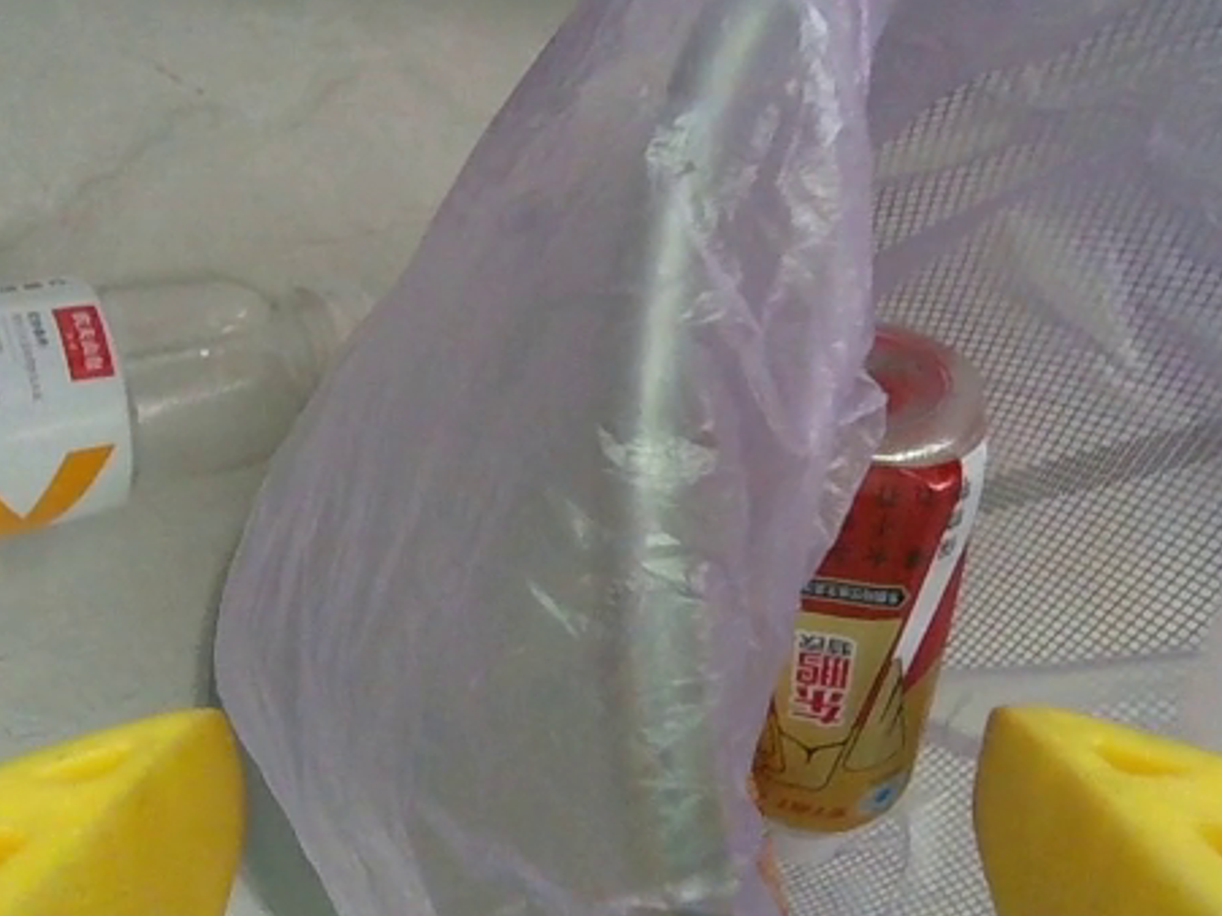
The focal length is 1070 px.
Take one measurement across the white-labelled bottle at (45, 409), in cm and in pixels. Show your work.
Physical size ≈ 6.4 cm
Edge pixels: (29, 283), (61, 522)
Apparent size = sqrt((61 - 29)^2 + (522 - 283)^2) = 241 px
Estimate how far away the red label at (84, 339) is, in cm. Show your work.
Physical size ≈ 2.0 cm
Edge pixels: (75, 307), (95, 377)
Apparent size = sqrt((95 - 75)^2 + (377 - 307)^2) = 73 px
Depth = focal length * physical size / apparent size = 1070 * 2.0 / 73 = 29.3 cm
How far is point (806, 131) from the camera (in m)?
0.11
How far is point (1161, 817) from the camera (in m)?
0.07
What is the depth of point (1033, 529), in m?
0.28
